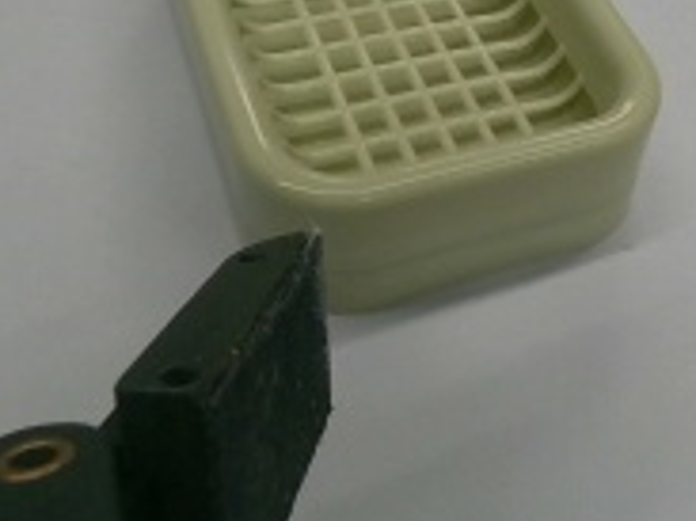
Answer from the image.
Question: am i right that the spot at column 488, row 450 is further from camera than the spot at column 70, row 70
Answer: no

Question: How far from the spot at column 70, row 70 is the spot at column 496, row 439?
Answer: 130 mm

Question: If I'm looking through this camera, how far away is the spot at column 496, row 439?
Answer: 148 mm

Question: From where this photo was taken, how far away is the spot at column 85, row 275?
Answer: 170 mm

Question: Which is closer: the spot at column 420, row 108, the spot at column 694, row 401?
Answer: the spot at column 694, row 401

